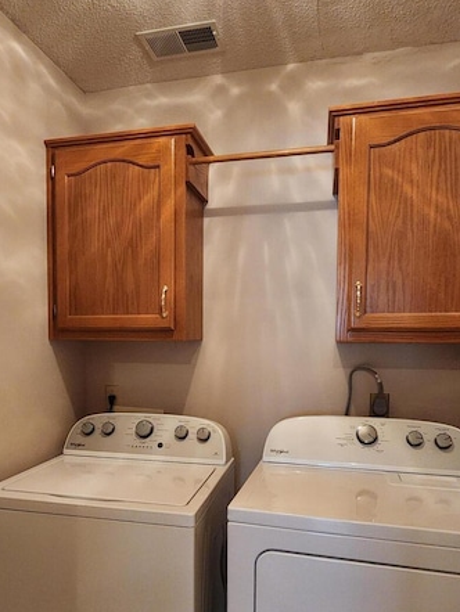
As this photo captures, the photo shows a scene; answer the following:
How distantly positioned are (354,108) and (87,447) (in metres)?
1.61

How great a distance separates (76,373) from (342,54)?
176 cm

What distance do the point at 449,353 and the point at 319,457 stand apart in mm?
677

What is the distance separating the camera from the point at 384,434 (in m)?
1.69

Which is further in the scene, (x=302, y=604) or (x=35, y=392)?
(x=35, y=392)

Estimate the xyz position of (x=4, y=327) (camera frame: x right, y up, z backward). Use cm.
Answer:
(-81, -9, -162)

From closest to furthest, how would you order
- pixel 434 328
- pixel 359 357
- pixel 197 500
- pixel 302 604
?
pixel 302 604 < pixel 197 500 < pixel 434 328 < pixel 359 357

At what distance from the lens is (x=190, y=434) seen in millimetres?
1782

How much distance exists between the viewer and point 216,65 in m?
2.12

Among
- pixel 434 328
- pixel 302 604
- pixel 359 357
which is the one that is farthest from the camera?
pixel 359 357

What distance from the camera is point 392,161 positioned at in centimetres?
168

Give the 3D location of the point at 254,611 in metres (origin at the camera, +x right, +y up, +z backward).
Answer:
(0.06, -0.81, -1.14)

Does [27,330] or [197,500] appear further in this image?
[27,330]

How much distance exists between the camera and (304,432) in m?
1.72

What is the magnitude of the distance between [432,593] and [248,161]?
1.72 metres

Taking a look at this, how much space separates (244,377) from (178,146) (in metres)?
0.97

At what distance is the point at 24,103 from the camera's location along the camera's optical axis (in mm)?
1807

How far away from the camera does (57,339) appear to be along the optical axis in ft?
6.36

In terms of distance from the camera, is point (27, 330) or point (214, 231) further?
point (214, 231)

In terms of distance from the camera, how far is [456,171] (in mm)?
1640

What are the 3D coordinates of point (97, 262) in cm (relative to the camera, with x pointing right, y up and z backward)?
(-53, 16, -186)

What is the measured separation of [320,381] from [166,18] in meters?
1.49

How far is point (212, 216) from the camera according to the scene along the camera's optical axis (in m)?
2.13
